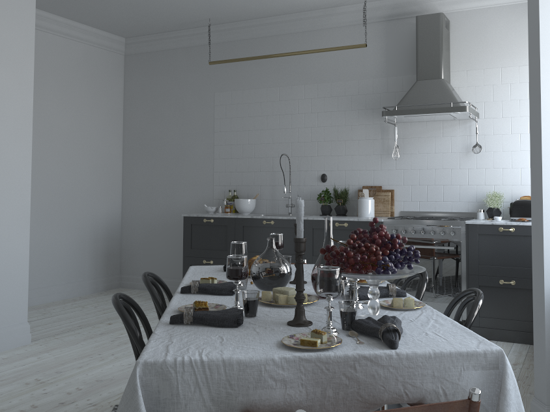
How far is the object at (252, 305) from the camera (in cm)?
211.8
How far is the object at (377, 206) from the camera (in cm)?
617.3
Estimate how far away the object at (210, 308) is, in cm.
222.2
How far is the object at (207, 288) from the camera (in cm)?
258.4
